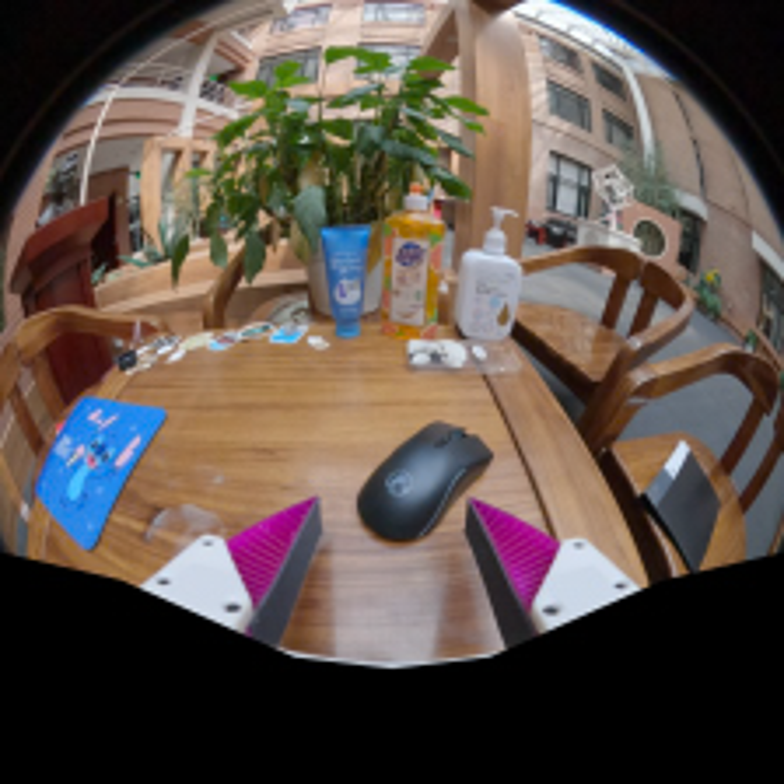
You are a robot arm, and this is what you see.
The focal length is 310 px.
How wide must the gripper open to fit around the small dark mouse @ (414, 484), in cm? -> Something like 5.1cm.
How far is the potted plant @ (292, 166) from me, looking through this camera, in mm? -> 613mm, roughly.
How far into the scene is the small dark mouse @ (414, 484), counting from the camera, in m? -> Maybe 0.204m.
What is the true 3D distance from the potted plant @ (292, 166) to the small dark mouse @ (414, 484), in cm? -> My estimate is 82.6cm.
